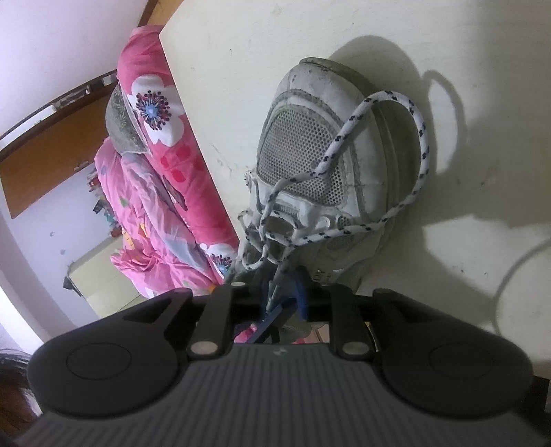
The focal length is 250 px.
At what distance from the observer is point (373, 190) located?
0.13 m

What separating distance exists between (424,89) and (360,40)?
0.05 m

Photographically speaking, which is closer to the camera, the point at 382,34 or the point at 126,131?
the point at 382,34

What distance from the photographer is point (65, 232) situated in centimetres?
236.4

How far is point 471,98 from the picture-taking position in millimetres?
100

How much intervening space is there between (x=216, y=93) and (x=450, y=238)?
0.28 metres

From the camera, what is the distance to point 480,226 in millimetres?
136

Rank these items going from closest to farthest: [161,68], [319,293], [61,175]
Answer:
[319,293]
[161,68]
[61,175]

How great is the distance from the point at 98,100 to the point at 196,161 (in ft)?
8.84

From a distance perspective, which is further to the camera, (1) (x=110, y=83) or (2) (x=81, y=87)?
(1) (x=110, y=83)

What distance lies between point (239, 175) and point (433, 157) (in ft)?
0.79

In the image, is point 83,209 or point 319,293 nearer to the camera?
point 319,293

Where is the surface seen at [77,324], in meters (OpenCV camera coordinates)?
(-2.750, 1.496, 2.459)

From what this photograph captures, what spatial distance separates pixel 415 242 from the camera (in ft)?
0.61

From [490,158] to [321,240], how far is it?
0.378 feet

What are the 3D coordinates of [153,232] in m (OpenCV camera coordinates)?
(-0.593, 0.083, 1.105)

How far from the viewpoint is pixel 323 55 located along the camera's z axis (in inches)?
5.98

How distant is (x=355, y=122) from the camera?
0.367 ft

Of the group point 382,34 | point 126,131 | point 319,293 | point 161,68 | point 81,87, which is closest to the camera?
point 319,293

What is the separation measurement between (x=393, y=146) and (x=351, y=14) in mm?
90

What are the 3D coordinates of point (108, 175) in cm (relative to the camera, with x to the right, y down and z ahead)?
(-89.7, -21.0, 112.6)

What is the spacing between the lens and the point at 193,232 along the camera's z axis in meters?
0.99

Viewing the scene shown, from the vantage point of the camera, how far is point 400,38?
0.357 feet
